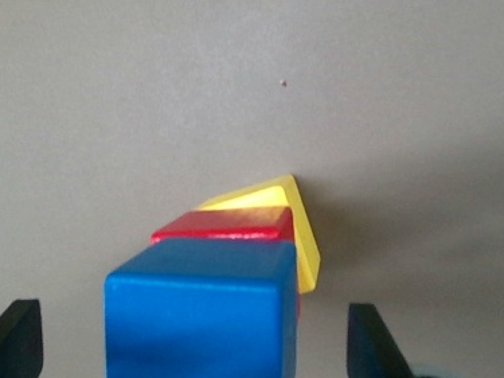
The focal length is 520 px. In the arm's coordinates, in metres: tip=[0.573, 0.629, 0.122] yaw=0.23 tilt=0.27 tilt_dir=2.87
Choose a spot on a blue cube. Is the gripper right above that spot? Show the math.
Blue cube: pixel (200, 354)
Going straight down, the gripper lands at: (200, 316)
Offset right in the picture ≈ 0.007 m
Offset up in the picture ≈ -0.002 m
Picture right, in the arm's axes = (cos(yaw), sin(yaw)) = (cos(0.23), sin(0.23)) = (0.974, 0.228)
Picture up, in the arm's axes = (-sin(yaw), cos(yaw)) = (-0.228, 0.974)
Move = offset right · picture right + offset up · picture up = 0.007 · (0.974, 0.228) + (-0.002) · (-0.228, 0.974) = (0.007, 0.000) m
New position = tip + move = (0.573, 0.629) + (0.007, 0.000) = (0.580, 0.629) m
Distance to move = √(0.007² + 0.000²) = 0.007 m
Lined up (within 0.02 m)? 0.007 < 0.02, so yes
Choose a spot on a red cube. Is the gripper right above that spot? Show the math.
Red cube: pixel (223, 228)
Going straight down, the gripper lands at: (200, 316)
Offset right in the picture ≈ -0.001 m
Offset up in the picture ≈ 0.023 m
Picture right, in the arm's axes = (cos(yaw), sin(yaw)) = (cos(0.23), sin(0.23)) = (0.974, 0.228)
Picture up, in the arm's axes = (-sin(yaw), cos(yaw)) = (-0.228, 0.974)
Move = offset right · picture right + offset up · picture up = -0.001 · (0.974, 0.228) + 0.023 · (-0.228, 0.974) = (-0.006, 0.022) m
New position = tip + move = (0.573, 0.629) + (-0.006, 0.022) = (0.567, 0.651) m
Distance to move = √((-0.006)² + 0.022²) = 0.023 m
Lined up (within 0.02 m)? 0.023 ≥ 0.02, so no
